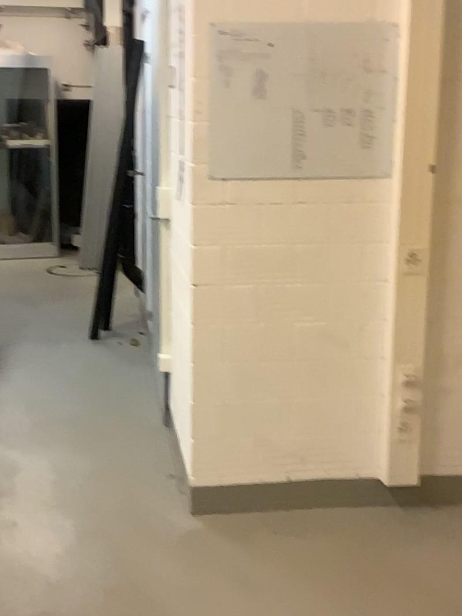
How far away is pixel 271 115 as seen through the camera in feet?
10.6

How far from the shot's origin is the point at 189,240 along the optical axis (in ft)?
10.9

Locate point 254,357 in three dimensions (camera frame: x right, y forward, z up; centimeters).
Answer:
(9, 343, -18)

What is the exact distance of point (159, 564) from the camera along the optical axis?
125 inches

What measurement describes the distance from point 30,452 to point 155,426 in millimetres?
645

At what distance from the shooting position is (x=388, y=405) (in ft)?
11.5

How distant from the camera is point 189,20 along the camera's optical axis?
10.4 feet

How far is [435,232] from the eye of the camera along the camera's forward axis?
11.3ft

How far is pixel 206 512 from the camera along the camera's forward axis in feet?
11.5

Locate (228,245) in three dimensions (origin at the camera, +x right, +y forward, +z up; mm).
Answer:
(-9, 3322, 228)

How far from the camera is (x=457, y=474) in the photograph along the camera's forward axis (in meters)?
3.69

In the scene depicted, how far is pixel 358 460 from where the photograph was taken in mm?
3614

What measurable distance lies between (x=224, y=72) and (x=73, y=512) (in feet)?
5.72

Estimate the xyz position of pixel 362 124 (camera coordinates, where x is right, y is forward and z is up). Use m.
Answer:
(0.47, 3.30, 0.66)

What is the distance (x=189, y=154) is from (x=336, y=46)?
64cm
